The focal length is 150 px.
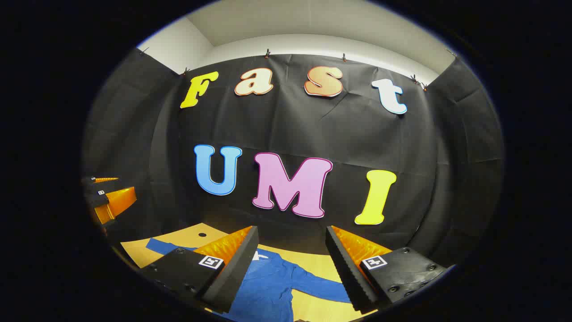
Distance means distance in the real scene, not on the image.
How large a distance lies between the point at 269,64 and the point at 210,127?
619 millimetres

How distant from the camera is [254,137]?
0.725 metres

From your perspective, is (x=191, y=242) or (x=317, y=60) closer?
(x=191, y=242)

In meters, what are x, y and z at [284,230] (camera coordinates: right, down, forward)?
(-0.010, 0.402, 0.693)

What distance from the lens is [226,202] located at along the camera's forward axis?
77.0cm

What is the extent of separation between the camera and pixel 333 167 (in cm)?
63.6

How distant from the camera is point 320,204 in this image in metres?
0.638

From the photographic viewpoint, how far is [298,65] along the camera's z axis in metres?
0.710

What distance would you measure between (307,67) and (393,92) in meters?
0.561

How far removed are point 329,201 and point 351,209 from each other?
0.129 meters

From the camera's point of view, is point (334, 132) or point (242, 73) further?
point (242, 73)

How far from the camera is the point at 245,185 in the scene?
28.97 inches

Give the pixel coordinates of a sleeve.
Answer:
(321, 286)

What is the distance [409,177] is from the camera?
548 millimetres

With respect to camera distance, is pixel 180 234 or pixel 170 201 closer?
pixel 180 234

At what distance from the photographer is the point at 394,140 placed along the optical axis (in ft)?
1.896

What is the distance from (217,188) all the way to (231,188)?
0.343ft

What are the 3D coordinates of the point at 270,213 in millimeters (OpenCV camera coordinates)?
(-87, 289, 704)
